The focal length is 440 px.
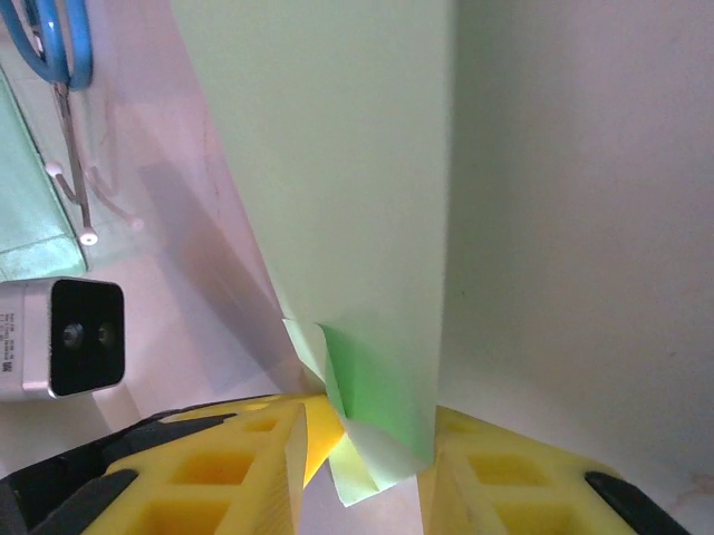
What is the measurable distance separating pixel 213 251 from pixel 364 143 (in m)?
0.118

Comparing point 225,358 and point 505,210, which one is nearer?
point 505,210

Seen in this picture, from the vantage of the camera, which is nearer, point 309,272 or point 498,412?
point 498,412

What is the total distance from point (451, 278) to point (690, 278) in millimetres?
44

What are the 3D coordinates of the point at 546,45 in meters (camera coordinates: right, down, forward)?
(0.029, -0.034, 0.066)

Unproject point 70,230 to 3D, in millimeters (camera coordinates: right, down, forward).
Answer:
(-303, -40, 463)

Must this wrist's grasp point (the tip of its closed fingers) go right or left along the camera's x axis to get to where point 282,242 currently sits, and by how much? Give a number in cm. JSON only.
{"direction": "left", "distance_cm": 2.4}

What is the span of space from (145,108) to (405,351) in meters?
0.163

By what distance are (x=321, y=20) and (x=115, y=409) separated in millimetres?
726

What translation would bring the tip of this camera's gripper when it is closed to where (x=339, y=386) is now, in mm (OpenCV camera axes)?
(-6, 4, 45)

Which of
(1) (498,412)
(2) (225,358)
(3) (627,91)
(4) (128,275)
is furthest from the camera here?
(4) (128,275)

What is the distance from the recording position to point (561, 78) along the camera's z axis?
66 mm

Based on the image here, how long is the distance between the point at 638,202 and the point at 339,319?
0.274 feet

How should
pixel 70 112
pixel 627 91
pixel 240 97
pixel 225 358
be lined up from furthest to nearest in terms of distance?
1. pixel 70 112
2. pixel 225 358
3. pixel 240 97
4. pixel 627 91

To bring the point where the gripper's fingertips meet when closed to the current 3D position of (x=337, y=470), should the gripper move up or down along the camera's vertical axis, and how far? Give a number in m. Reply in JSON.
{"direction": "down", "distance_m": 0.045}

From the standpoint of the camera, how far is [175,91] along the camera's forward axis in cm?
16.5

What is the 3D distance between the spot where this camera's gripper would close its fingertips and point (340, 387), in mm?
45

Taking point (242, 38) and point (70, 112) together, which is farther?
point (70, 112)

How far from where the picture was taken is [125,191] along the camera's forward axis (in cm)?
26.5

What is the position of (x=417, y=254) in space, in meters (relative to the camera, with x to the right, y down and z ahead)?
(0.014, -0.003, 0.099)

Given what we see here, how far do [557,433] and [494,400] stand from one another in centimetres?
1.5

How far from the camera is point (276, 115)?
0.117 m

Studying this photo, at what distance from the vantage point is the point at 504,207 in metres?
0.081

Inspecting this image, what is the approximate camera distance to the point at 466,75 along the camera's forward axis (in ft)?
0.252

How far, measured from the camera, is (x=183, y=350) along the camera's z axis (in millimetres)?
302

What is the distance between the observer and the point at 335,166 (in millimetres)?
108

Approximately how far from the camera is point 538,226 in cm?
7.8
